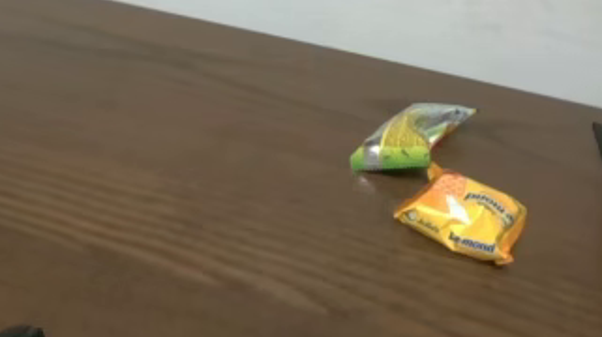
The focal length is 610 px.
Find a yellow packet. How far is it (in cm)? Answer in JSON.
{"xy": [466, 214], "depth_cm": 37.9}
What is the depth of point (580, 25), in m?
0.604
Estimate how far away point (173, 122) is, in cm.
46.5
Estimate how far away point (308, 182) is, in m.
0.425
